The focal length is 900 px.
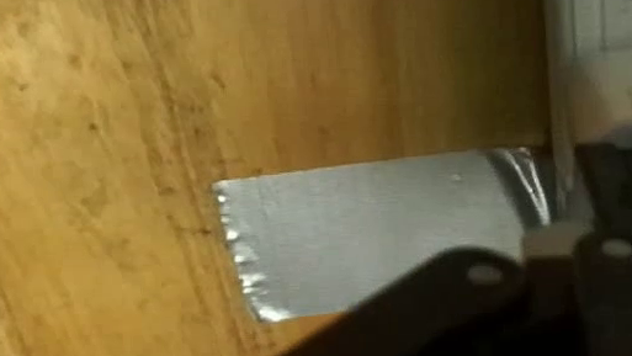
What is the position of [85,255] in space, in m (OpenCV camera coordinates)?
(-0.063, 0.022, 0.270)

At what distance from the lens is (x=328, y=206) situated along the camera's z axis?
0.255 m

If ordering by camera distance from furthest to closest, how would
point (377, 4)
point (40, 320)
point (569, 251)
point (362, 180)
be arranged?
1. point (40, 320)
2. point (362, 180)
3. point (377, 4)
4. point (569, 251)

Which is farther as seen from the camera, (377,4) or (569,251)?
(377,4)

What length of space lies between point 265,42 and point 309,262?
0.220ft

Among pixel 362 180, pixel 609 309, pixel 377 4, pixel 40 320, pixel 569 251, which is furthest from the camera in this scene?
pixel 40 320

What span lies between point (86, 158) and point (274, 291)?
2.49 inches

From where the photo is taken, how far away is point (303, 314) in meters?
0.274

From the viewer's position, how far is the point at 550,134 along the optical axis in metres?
0.239

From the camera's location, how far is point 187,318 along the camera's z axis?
0.278 metres

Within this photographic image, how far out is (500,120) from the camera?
0.238 m

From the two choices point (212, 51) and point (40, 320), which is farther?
point (40, 320)

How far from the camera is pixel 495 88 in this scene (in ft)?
0.767

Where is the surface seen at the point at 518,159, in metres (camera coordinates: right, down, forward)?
(0.055, -0.005, 0.243)

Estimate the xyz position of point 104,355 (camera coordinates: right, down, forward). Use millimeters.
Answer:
(-62, 53, 287)

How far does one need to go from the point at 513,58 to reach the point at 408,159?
40 mm

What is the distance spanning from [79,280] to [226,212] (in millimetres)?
48

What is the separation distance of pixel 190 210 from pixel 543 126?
0.328 ft

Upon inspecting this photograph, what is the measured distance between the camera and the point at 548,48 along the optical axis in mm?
212

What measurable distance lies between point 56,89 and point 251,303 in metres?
0.080

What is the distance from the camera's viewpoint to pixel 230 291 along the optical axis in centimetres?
27.2

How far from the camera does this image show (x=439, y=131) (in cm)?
24.1

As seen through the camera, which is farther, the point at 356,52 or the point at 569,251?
the point at 356,52
